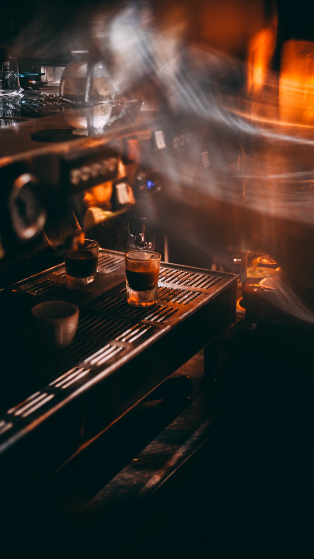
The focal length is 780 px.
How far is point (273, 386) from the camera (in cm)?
129.5
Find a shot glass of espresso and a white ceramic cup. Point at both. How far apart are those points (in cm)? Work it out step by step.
Shot glass of espresso: pixel (142, 277), depth ≈ 108.6 cm
White ceramic cup: pixel (55, 323), depth ≈ 96.2 cm
Gap across the image ≈ 12.0 cm
Depth gap = 108.6 - 96.2 = 12.4 cm
Distance = √(gap across the image² + depth gap²) = √(12.0² + 12.4²) = 17.3 cm
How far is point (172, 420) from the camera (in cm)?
113.0
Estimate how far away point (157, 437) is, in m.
1.089
